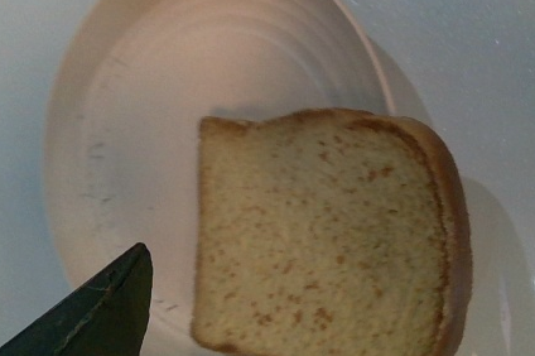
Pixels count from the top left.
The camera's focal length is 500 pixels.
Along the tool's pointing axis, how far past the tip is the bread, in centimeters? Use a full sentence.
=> Counting only the direction the gripper points, the bread is ahead of the jaw tips by 7.1 cm.
